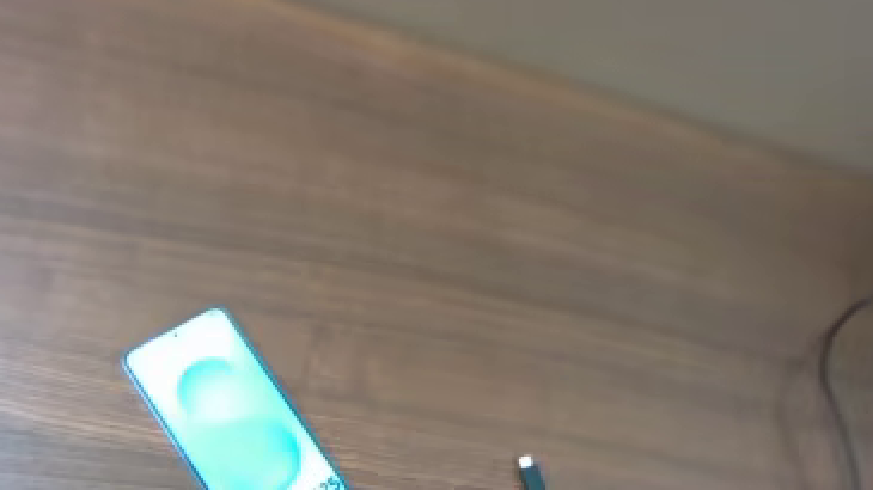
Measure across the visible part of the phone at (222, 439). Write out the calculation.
Real size ≈ 6.8 cm
Endpoints: (188, 463), (285, 398)
Apparent size = √((285 − 188)² + (463 − 398)²) = 117 px
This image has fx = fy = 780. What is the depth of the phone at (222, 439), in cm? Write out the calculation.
Depth = focal length × real size / apparent size = 780 × 6.8 / 117 = 45.3 cm
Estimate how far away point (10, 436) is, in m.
0.424
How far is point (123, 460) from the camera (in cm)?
43.7
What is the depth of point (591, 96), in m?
0.692
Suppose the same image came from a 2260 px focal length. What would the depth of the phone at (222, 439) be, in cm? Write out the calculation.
Depth = focal length × real size / apparent size = 2260 × 6.8 / 117 = 131.4 cm
